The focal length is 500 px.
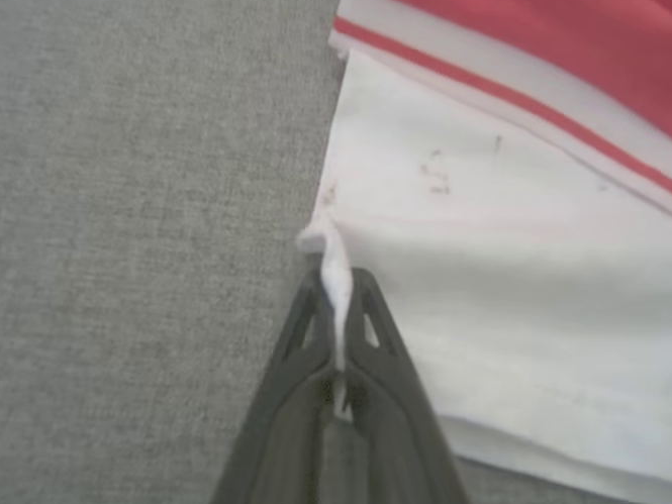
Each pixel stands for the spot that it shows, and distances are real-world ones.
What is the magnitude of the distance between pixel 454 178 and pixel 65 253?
0.094 m

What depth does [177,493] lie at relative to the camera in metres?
0.091

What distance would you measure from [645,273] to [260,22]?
4.93 inches

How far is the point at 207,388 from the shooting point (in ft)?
0.324

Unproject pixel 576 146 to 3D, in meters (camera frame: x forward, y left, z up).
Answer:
(0.133, -0.065, 0.029)

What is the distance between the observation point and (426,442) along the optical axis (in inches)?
2.62

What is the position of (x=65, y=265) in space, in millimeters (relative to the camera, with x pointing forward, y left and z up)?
(103, 57, -3)

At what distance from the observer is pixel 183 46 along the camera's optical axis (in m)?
0.135

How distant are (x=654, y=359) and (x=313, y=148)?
0.319ft

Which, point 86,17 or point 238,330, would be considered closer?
point 238,330

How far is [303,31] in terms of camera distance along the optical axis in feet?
0.481

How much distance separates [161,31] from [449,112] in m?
0.084

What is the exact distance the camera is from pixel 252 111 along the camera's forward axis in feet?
0.424

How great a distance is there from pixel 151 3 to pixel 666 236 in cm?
15.6

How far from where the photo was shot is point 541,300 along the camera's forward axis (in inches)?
4.54

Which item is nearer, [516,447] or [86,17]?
[516,447]

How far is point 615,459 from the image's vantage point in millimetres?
105

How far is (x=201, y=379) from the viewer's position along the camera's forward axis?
9.9 cm

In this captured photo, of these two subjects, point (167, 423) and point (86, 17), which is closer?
point (167, 423)

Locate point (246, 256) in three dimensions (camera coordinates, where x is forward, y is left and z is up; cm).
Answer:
(11.1, 2.0, -0.1)

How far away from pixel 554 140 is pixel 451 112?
29 millimetres
